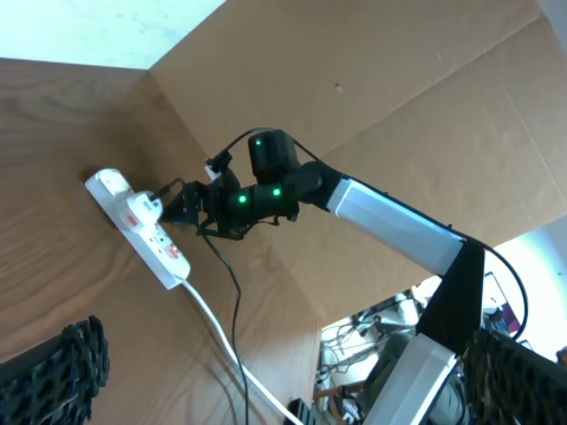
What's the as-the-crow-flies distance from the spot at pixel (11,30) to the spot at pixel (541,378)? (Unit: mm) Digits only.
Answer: 664
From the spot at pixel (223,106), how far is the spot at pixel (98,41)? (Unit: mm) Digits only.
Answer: 317
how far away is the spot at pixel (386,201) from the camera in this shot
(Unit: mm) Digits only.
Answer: 507
